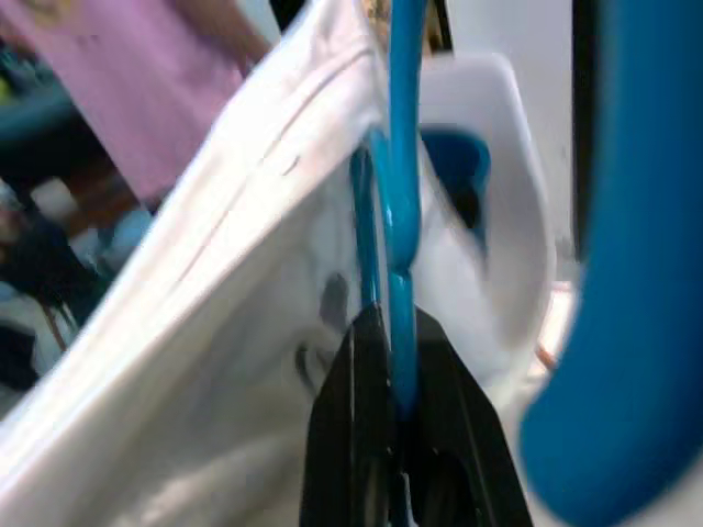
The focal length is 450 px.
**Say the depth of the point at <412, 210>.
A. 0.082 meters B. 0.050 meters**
A

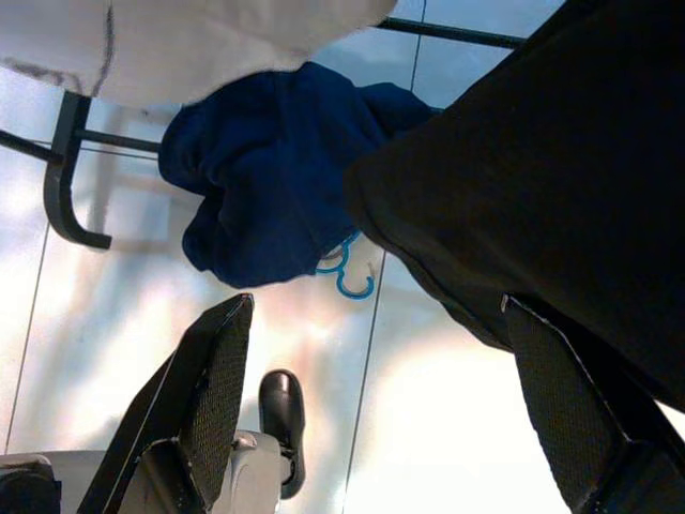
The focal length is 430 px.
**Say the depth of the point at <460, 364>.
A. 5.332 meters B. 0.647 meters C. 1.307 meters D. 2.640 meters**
B

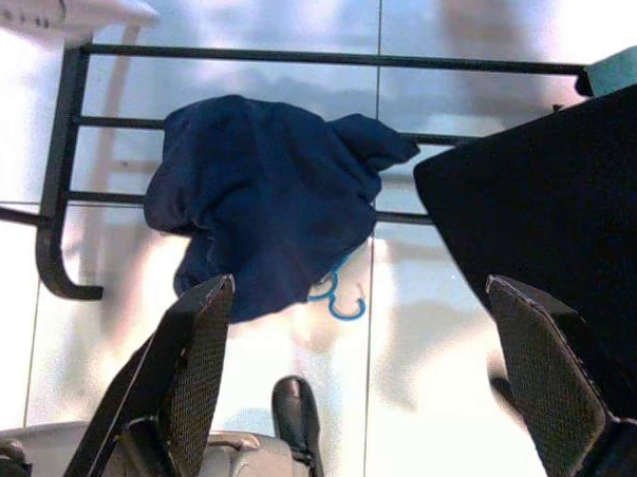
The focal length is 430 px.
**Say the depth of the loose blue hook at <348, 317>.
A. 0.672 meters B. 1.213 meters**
A

